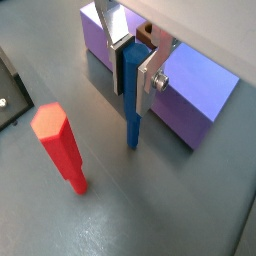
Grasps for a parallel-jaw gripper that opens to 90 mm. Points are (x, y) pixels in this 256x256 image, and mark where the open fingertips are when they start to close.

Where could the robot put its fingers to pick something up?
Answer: [[37, 170], [87, 132]]

